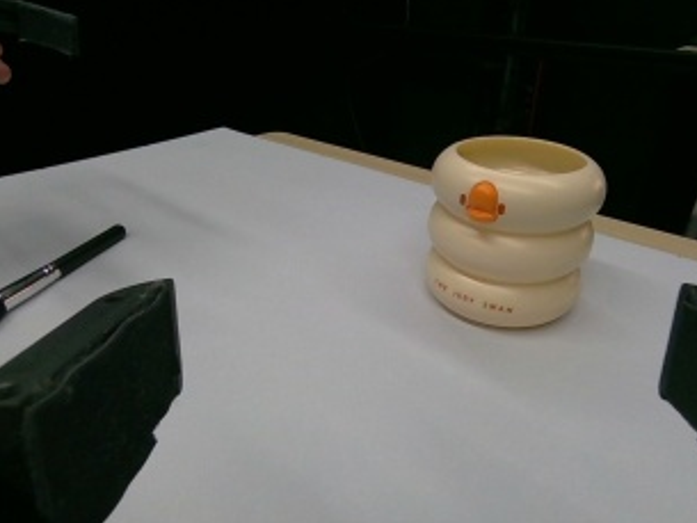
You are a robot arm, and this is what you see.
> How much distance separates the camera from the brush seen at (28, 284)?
33.5 cm
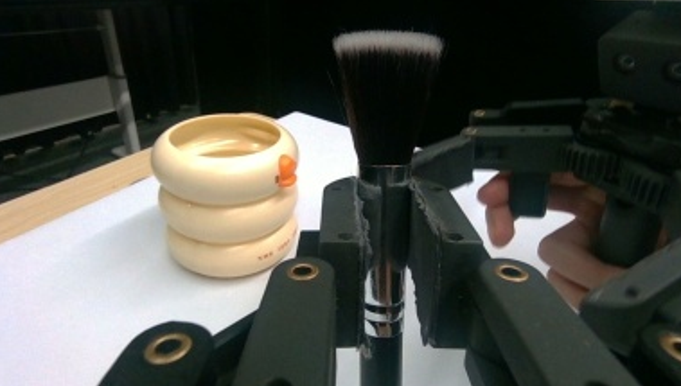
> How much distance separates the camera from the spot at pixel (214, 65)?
150.5 cm
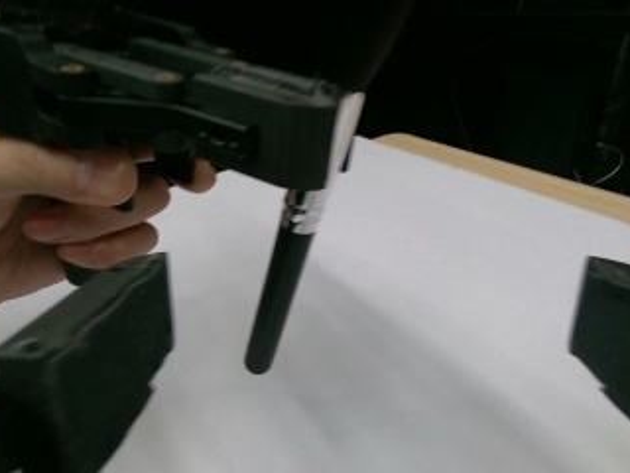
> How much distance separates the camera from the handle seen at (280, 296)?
14.4 cm
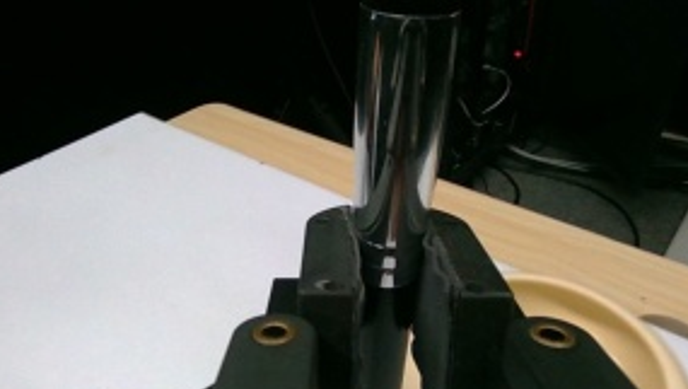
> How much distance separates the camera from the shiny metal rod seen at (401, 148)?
7.3 cm
